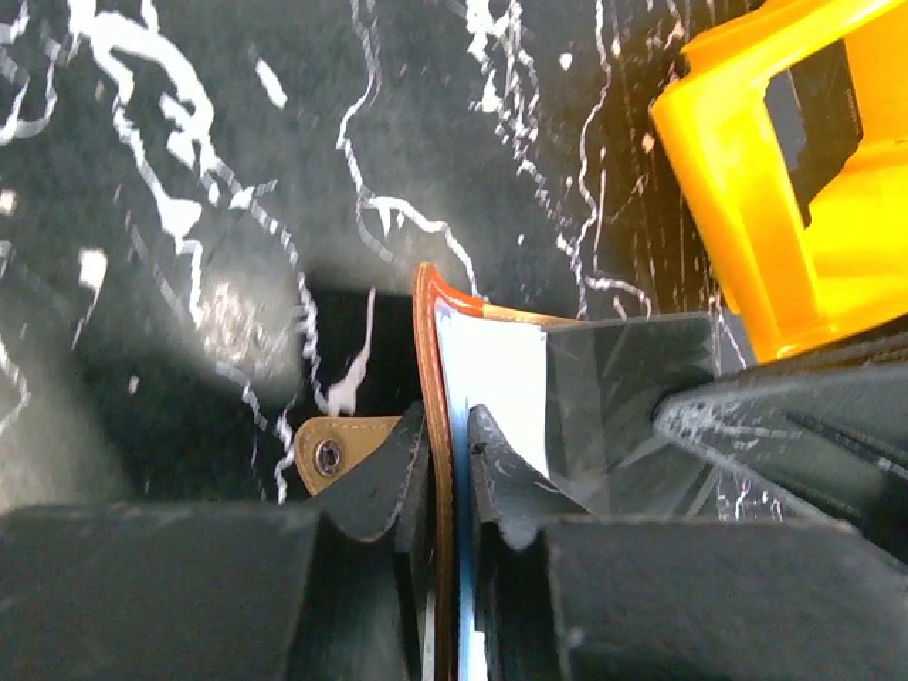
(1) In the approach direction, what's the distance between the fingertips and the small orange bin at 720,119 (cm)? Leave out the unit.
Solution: 8.6
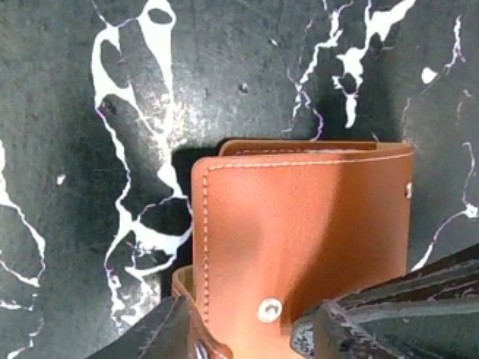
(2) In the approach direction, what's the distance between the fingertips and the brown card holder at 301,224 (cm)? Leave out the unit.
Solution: 4.0
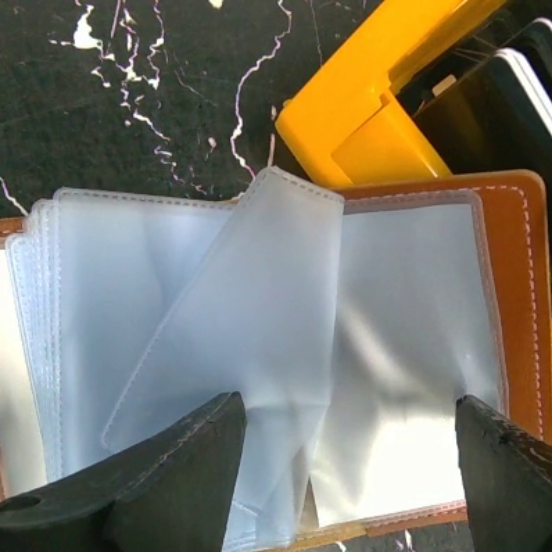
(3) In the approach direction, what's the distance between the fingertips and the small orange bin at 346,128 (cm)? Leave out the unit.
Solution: 3.5
